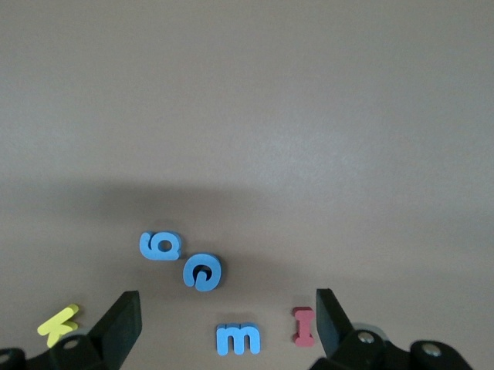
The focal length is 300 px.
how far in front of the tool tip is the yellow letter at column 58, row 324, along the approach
7.5 centimeters
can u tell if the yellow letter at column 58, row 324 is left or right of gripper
Left
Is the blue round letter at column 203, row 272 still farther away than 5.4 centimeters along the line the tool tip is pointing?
Yes
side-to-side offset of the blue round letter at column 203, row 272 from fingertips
Left: 2.6 centimeters
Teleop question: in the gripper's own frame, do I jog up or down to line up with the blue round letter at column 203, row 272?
Down
